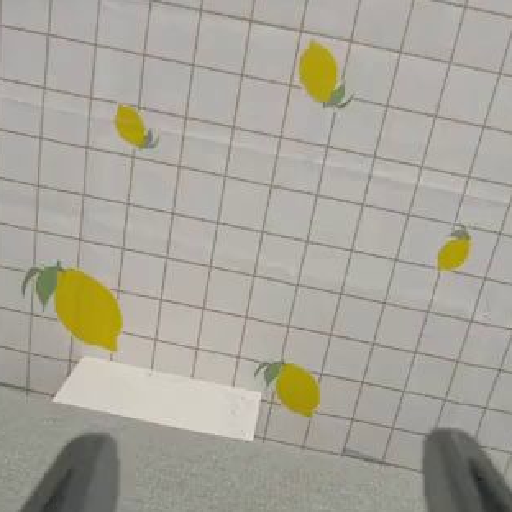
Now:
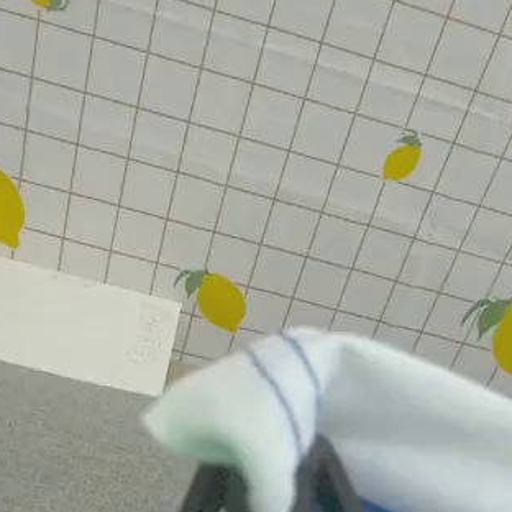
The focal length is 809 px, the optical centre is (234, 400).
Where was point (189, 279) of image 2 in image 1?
[267, 370]
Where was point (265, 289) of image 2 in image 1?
[337, 376]
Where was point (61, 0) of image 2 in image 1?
[152, 139]
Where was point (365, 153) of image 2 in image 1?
[420, 248]
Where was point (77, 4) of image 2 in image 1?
[165, 141]
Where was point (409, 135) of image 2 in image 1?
[459, 229]
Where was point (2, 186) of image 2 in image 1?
[103, 297]
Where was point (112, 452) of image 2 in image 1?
[216, 471]
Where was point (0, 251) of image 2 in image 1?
[101, 355]
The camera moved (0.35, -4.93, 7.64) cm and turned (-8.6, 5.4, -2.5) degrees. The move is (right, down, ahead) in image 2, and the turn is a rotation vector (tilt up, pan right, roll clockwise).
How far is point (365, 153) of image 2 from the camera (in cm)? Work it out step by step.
In image 1: (420, 248)
Lens distortion: small
Without the rotation = (420, 248) rotated by (8.6, -5.4, 2.5) degrees = (356, 128)
Disparity in y = 128 - 153 = -25 px
Pixels from centre = 128 - 400 = -272 px
Depth = (focal length * move down - pixels from centre * move ahead) / disparity = (809 * (-4.93) - (-272) * 7.64) / (-25) = (-3988.37 - (-2078.08)) / (-25) = -1910.29 / (-25) = 76.4 cm
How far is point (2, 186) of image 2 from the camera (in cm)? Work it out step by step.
In image 1: (103, 297)
Lens distortion: small
Without the rotation = (103, 297) rotated by (8.6, -5.4, 2.5) degrees = (25, 159)
Disparity in y = 159 - 186 = -27 px
Pixels from centre = 159 - 400 = -241 px
Depth = (focal length * move down - pixels from centre * move ahead) / disparity = (809 * (-4.93) - (-241) * 7.64) / (-27) = (-3988.37 - (-1841.24)) / (-27) = -2147.13 / (-27) = 79.5 cm
